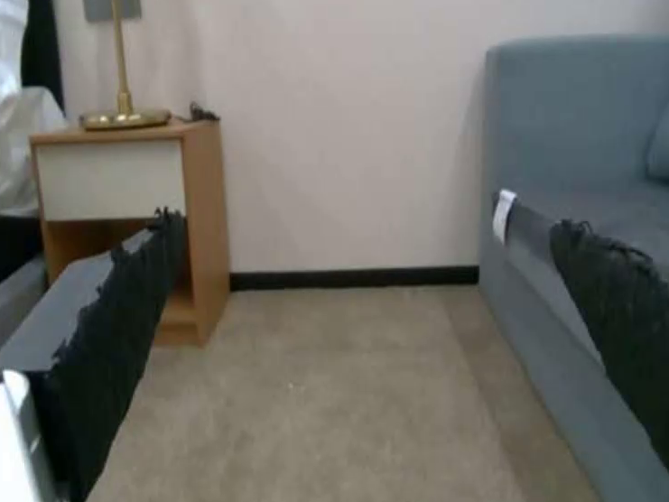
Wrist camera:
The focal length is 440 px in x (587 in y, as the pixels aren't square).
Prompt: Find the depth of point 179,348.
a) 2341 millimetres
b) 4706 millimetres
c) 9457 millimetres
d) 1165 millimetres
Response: d) 1165 millimetres

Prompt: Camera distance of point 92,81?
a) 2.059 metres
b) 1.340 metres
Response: b) 1.340 metres

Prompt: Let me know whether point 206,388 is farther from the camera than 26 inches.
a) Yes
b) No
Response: a) Yes

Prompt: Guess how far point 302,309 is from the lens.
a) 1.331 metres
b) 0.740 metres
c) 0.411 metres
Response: a) 1.331 metres

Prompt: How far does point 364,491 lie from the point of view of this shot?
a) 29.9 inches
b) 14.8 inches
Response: a) 29.9 inches

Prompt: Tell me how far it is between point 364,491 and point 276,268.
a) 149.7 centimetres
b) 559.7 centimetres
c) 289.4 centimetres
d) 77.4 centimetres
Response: d) 77.4 centimetres

